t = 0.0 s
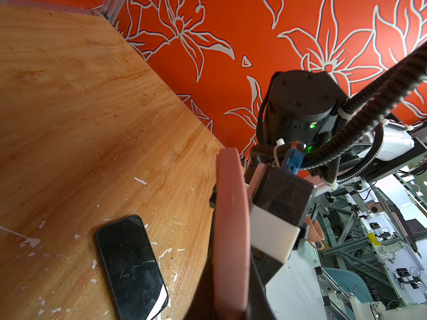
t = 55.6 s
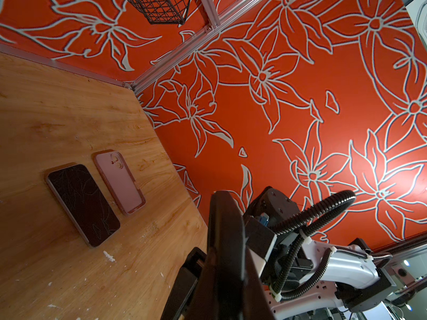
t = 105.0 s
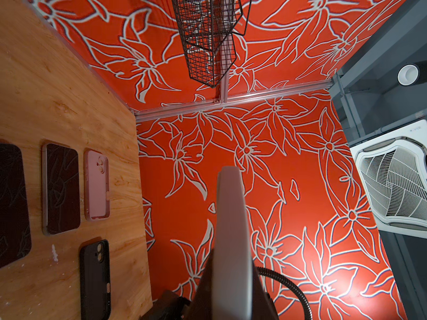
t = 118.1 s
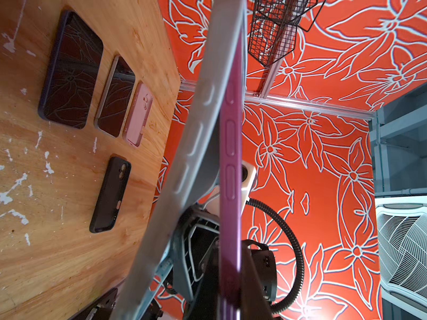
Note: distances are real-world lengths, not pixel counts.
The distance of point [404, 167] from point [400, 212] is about 99.4 centimetres.
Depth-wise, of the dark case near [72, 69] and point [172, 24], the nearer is the dark case near [72, 69].
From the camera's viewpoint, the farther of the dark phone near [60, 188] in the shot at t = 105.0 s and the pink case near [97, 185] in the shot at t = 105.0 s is the pink case.
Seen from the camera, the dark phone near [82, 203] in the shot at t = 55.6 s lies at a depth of 35.5 centimetres.
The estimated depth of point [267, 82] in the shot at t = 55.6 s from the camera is 65.7 centimetres.
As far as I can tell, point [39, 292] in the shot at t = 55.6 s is 26.1 centimetres from the camera.
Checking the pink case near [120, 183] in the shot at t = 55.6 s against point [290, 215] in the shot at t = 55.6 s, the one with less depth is point [290, 215] in the shot at t = 55.6 s.
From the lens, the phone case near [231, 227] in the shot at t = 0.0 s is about 6.1 centimetres away.
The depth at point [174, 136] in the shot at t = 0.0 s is 55.0 centimetres.
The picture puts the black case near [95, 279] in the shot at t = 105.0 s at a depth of 39.4 centimetres.
